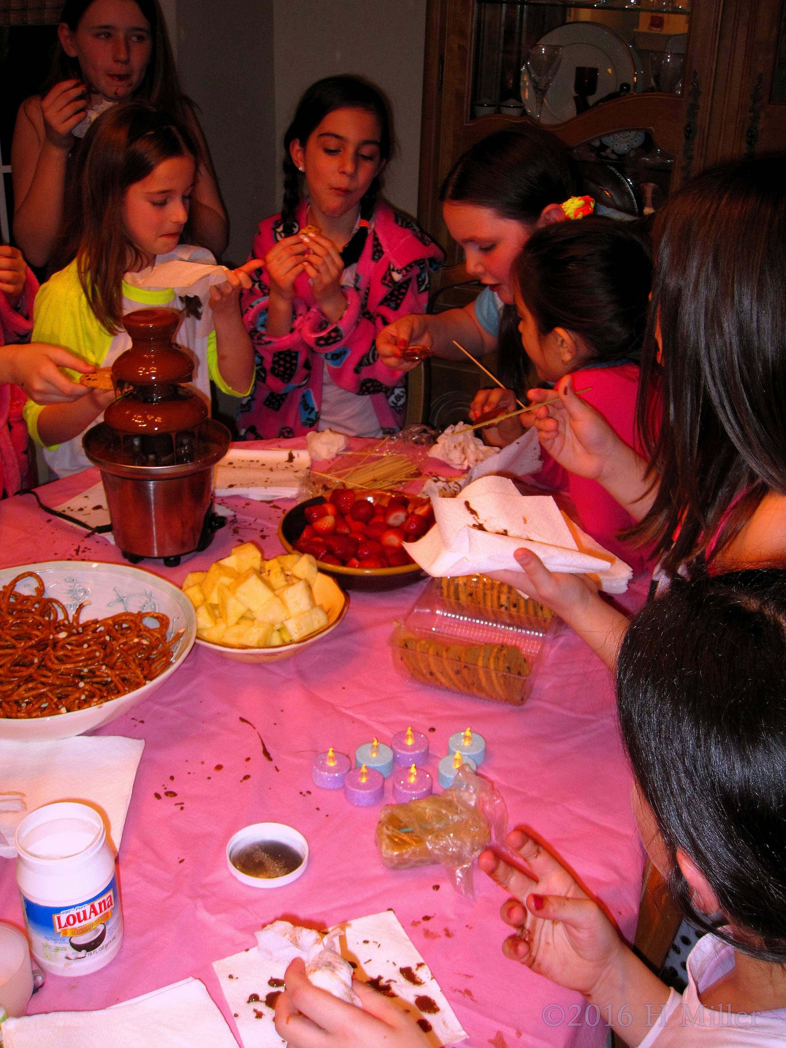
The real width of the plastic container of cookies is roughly 0.5 ft.
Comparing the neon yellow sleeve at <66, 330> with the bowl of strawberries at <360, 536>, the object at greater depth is the neon yellow sleeve.
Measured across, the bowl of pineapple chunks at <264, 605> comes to 0.5 ft.
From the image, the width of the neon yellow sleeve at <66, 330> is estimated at 0.3 ft.
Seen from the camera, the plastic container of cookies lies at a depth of 3.9 ft.
